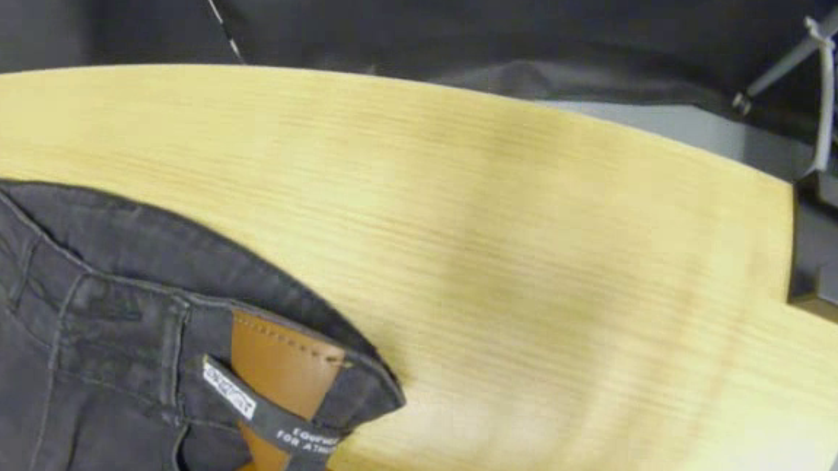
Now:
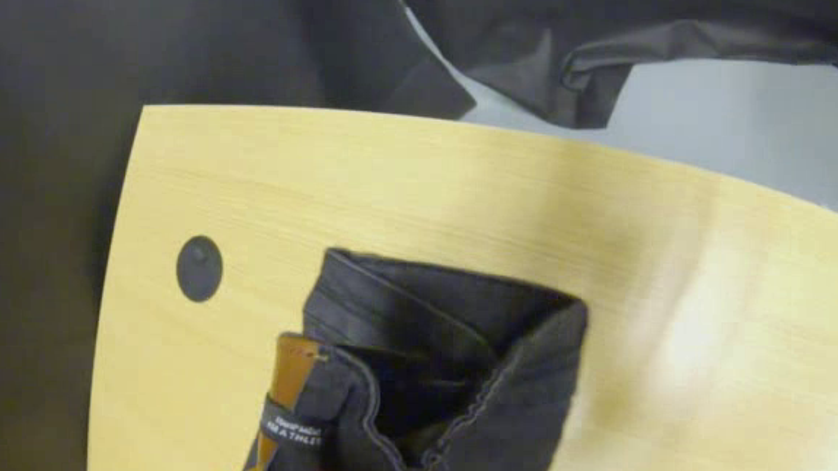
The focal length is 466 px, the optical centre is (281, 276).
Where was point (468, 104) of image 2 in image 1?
hidden
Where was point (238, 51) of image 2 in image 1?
[24, 45]
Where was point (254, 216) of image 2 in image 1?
out of view
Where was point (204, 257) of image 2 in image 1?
out of view
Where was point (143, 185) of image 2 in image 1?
out of view
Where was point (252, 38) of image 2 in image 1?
[39, 35]
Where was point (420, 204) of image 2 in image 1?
[42, 135]
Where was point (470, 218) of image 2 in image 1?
[66, 139]
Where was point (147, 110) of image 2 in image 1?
out of view
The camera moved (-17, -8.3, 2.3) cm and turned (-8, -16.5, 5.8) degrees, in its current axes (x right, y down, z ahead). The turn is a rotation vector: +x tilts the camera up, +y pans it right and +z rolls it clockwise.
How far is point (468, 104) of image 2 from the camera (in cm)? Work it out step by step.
In image 1: hidden, so can't triangulate
Estimated depth: about 86.2 cm
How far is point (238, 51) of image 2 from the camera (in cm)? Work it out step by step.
In image 1: (24, 45)
Lens distortion: too large to triangulate
Estimated depth: about 44.5 cm
